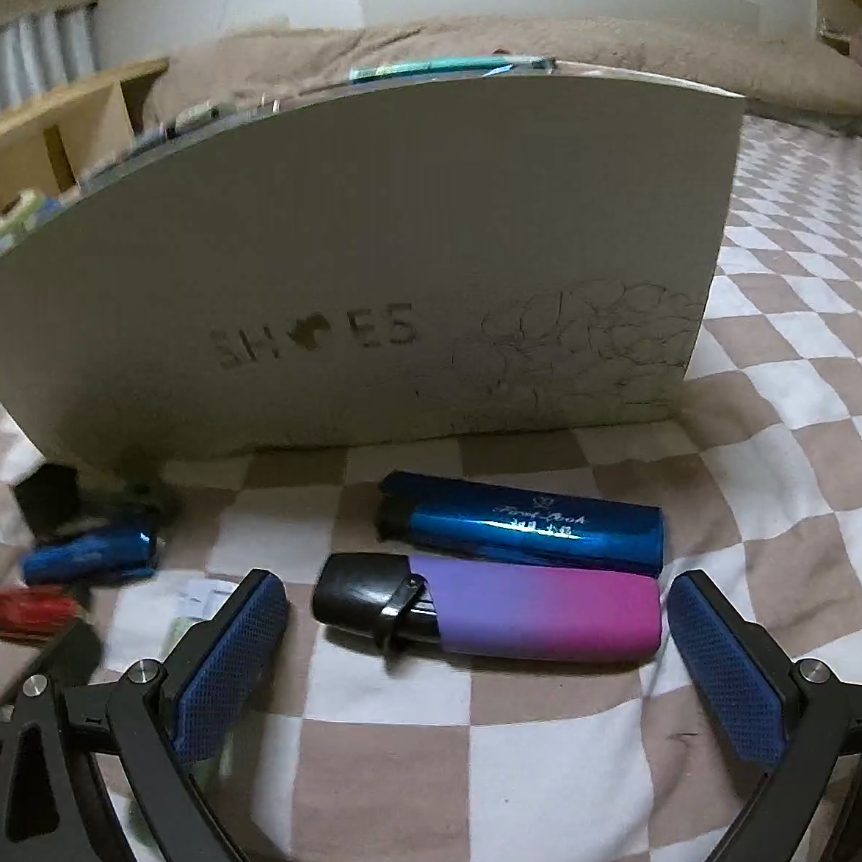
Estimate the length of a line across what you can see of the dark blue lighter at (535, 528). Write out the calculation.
True size ≈ 7.7 cm
Endpoints: (379, 506), (663, 546)
Size in the image = sqrt((663 - 379)^2 + (546 - 506)^2) = 287 px
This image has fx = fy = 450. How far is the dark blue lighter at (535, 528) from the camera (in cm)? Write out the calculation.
Distance = focal length * true size / size in the image = 450 * 7.7 / 287 = 12.1 cm
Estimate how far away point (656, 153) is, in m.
0.085
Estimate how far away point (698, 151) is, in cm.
8.4
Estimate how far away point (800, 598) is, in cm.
9.5
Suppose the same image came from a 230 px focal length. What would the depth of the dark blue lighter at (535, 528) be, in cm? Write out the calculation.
Distance = focal length * true size / size in the image = 230 * 7.7 / 287 = 6.2 cm
